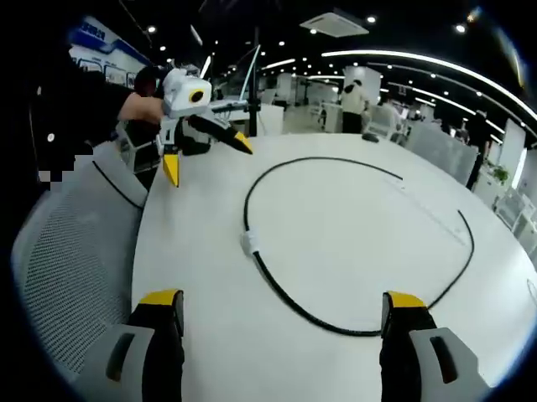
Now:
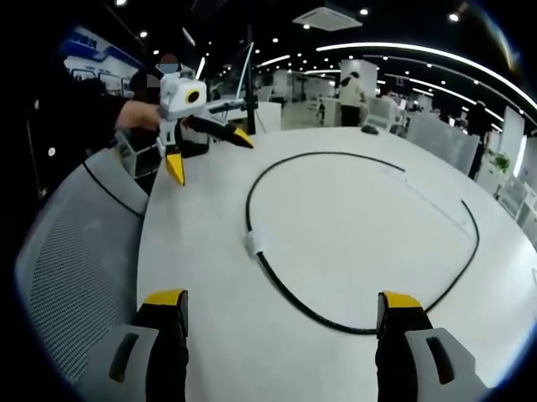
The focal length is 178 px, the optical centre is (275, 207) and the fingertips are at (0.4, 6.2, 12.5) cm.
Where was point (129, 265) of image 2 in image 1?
[126, 260]
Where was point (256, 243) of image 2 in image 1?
[252, 243]
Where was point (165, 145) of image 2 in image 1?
[164, 144]
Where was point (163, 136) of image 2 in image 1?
[162, 135]
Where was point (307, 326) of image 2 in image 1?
[302, 327]
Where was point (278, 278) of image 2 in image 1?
[274, 278]
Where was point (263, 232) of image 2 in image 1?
[260, 232]
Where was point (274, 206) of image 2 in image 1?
[272, 208]
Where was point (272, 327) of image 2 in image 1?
[267, 326]
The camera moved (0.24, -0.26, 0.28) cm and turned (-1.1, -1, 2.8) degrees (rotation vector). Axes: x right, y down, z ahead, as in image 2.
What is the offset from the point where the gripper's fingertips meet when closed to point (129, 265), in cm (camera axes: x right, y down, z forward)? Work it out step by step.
Match in image 1: (126, 260)
Lens distortion: too large to triangulate
Estimated depth ≈ 19.5 cm
Right of the camera ≈ -22.6 cm
Down from the camera ≈ 9.0 cm
Offset = (right, down, depth) - fingertips = (-22.6, 9.0, 19.5) - (0.4, 6.2, 12.5) = (-23.0, 2.8, 7.0) cm
Between the fingers? no
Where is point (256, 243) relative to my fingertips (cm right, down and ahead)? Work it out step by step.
Match in image 1: (252, 243)
Lens distortion: small
With the camera's turn undone = (252, 243) rotated by (1.1, 1, -2.8) degrees = (257, 240)
Shift in y = 240 - 243 = -3 px, too small to triangulate
Estimated depth ≈ 22.1 cm
Right of the camera = (x - centre x) × depth / focal length = (256 - 275) × 22.1 / 178 = -2.4 cm
Down from the camera = (y - centre y) × depth / focal length = (243 - 207) × 22.1 / 178 = 4.5 cm
Offset = (right, down, depth) - fingertips = (-2.4, 4.5, 22.1) - (0.4, 6.2, 12.5) = (-2.8, -1.7, 9.6) cm
Between the fingers? no
